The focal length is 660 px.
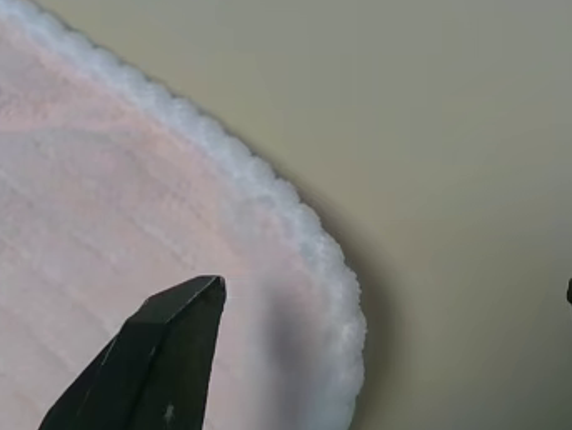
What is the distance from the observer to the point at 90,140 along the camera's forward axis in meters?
0.185

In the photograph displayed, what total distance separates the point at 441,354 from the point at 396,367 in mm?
12

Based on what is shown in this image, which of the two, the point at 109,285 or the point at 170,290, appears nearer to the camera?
the point at 170,290

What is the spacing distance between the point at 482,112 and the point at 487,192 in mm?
24

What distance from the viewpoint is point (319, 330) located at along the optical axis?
6.46 inches

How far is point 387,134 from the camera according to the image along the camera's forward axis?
18.6 centimetres

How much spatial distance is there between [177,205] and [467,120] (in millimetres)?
85

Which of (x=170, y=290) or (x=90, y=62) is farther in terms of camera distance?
(x=90, y=62)

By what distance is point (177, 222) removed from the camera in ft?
0.582

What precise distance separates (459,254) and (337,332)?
4.1 centimetres

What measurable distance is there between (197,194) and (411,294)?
2.50 inches

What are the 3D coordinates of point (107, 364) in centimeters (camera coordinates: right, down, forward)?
(-2.4, 2.1, 9.1)

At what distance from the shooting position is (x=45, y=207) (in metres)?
0.178

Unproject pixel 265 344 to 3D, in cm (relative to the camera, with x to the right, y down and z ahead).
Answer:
(-0.5, 3.3, 16.5)

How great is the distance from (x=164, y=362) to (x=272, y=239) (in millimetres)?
81

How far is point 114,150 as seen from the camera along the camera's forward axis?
0.184 m

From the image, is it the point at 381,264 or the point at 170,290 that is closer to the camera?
the point at 170,290

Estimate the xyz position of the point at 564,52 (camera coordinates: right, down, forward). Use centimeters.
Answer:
(8.4, -4.9, 19.3)

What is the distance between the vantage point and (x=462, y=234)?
17.7 cm

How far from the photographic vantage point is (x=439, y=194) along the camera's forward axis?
0.180 meters

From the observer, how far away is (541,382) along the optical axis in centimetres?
16.5
